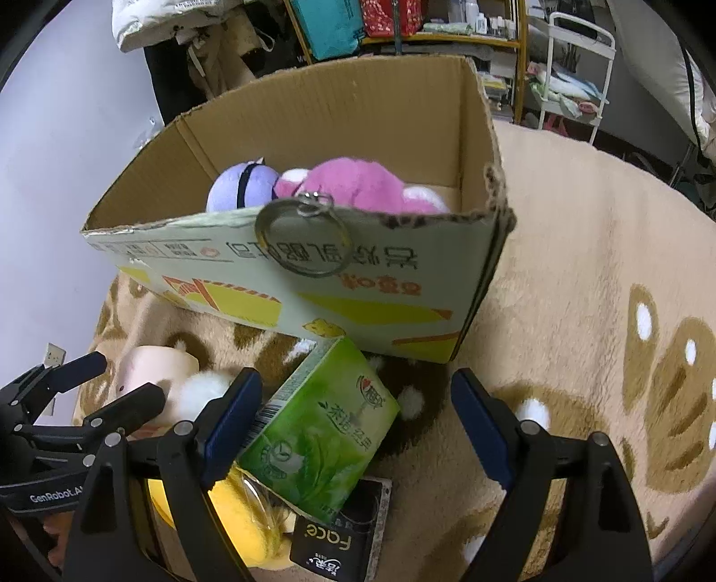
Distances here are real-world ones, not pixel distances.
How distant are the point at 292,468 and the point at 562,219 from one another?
24.2cm

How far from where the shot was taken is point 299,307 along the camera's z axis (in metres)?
0.11

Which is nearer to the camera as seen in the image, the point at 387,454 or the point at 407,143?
the point at 387,454

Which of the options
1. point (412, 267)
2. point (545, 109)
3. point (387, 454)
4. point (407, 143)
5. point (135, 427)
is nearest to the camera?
point (412, 267)

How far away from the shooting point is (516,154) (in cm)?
21.2

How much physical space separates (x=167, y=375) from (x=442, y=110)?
0.770 ft

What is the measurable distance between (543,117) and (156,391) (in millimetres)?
917

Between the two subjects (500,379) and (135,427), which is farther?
(500,379)

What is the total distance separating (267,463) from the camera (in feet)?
0.27

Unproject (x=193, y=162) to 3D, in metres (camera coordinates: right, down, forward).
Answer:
(-0.156, -0.129, 0.209)

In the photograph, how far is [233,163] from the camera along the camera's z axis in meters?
0.23

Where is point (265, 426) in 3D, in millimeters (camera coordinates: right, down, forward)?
(-33, 46, 87)

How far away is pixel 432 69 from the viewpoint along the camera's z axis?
11.8 centimetres

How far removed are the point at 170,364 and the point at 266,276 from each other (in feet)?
0.33

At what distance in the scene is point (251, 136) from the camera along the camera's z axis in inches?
7.58

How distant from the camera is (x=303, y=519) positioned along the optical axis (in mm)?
106

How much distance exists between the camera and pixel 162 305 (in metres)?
0.22

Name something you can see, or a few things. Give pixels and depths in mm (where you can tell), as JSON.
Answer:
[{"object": "lavender plush", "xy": [244, 186], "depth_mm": 177}, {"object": "green tissue pack", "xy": [322, 425], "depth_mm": 99}, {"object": "black packet", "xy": [340, 537]}, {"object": "metal key ring", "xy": [304, 237]}, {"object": "pink plush", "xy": [358, 184], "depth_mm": 84}]
